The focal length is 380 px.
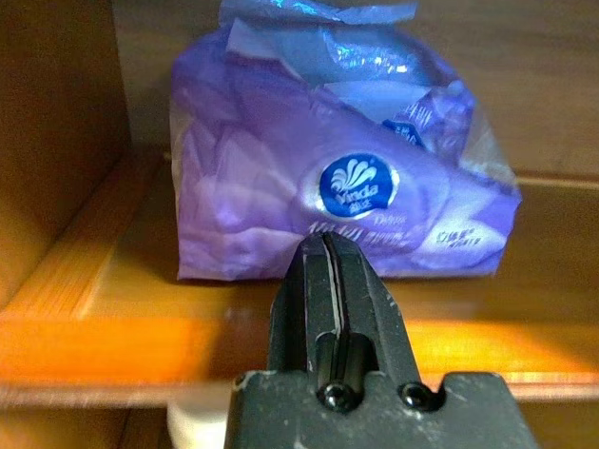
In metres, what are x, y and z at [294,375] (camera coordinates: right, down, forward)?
(-0.001, 0.025, 0.061)

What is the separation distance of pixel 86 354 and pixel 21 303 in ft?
0.105

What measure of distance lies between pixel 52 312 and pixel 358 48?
0.144 metres

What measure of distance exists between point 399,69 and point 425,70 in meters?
0.012

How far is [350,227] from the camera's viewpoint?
11.7 cm

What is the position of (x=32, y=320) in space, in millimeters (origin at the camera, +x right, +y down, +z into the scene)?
(-79, 29, 111)

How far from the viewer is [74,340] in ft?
0.350

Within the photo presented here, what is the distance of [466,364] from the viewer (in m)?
0.113

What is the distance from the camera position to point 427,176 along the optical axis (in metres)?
0.119

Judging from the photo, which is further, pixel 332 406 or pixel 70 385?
pixel 70 385

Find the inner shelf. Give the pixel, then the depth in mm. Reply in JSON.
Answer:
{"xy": [119, 311], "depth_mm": 117}

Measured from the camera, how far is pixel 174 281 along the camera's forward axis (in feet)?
0.423

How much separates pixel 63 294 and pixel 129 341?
0.108 feet

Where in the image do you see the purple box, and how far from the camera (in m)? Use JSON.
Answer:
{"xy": [338, 179], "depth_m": 0.113}

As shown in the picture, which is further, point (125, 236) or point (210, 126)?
point (125, 236)

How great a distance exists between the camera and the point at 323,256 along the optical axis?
0.297ft

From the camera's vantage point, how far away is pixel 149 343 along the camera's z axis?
10.7cm

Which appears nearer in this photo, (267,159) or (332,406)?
(332,406)

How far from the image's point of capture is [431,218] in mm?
122
